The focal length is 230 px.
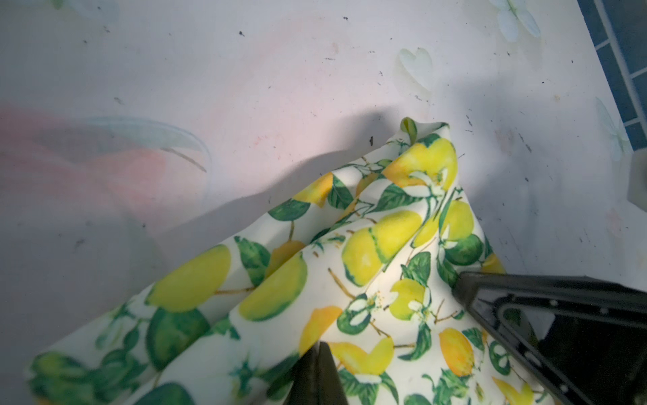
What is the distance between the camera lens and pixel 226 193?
0.100m

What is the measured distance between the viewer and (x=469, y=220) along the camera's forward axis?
131 mm

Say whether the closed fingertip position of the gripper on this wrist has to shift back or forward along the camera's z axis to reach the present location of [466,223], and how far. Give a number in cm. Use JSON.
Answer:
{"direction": "forward", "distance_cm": 3.6}

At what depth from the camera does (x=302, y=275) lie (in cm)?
7.4

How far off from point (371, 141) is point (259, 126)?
0.216ft

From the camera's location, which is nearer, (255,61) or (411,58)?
(255,61)

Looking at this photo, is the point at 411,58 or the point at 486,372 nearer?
the point at 486,372

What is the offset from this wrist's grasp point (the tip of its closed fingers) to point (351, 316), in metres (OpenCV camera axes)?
(0.016, -0.011, 0.006)

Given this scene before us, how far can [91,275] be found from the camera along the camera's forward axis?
78 mm

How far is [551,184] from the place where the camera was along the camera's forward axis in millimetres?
220

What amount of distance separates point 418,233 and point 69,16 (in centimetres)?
16.5

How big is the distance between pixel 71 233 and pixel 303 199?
82mm

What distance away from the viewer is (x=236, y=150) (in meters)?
0.104

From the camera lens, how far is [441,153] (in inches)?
4.22

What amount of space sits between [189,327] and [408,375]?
0.102 metres

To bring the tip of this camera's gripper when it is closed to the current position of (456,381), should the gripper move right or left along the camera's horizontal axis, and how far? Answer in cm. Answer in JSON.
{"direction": "right", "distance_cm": 7.6}

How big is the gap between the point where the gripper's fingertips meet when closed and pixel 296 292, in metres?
0.037

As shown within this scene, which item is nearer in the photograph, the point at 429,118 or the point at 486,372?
the point at 486,372

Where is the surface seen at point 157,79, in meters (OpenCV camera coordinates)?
(-0.067, -0.055, 0.096)

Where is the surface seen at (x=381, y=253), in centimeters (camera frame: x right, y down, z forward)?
(2.4, 1.2, 8.4)

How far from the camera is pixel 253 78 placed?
0.113 meters

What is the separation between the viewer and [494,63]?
209 mm

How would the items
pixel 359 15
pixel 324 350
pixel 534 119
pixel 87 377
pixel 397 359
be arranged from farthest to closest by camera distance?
pixel 534 119 → pixel 359 15 → pixel 397 359 → pixel 324 350 → pixel 87 377

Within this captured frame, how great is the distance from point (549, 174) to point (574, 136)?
0.091 metres

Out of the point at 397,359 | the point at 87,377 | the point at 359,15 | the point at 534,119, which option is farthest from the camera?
the point at 534,119

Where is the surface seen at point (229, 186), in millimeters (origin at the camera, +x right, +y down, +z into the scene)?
(-39, -13, 101)

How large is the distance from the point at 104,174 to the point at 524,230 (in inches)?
10.83
